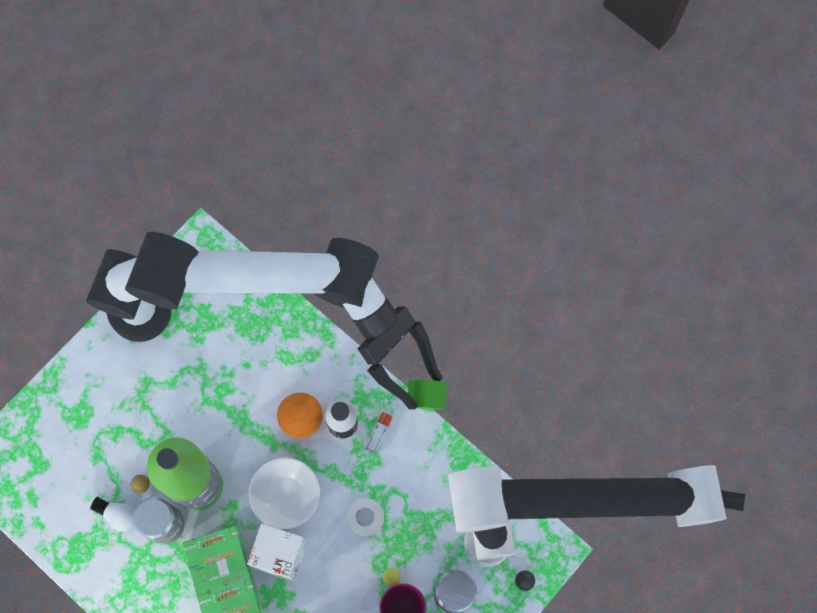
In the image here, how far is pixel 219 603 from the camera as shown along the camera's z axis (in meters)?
2.101

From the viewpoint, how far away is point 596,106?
11.124 feet

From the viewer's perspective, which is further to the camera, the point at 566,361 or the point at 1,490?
the point at 566,361

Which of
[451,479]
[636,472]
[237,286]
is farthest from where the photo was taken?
[636,472]

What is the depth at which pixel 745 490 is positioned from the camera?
313.3 cm

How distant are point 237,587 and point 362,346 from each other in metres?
0.442

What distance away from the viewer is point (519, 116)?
11.092ft

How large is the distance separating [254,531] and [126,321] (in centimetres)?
42.3

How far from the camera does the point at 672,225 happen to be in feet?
10.851

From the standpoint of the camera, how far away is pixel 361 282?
205.6 cm

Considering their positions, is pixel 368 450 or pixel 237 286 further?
pixel 368 450

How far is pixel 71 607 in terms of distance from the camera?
3.045 m

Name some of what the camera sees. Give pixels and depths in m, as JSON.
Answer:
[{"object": "can", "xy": [158, 520], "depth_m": 2.079}, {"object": "bottle", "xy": [341, 419], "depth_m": 2.110}]

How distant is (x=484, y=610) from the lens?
216.7 centimetres

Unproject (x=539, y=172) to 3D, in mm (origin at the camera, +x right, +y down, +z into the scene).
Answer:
(338, -345, 3341)

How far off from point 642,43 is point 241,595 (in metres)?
1.986

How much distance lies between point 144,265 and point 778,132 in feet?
6.707

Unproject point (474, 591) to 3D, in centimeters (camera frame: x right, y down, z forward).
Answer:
(10.4, 45.3, 205.5)
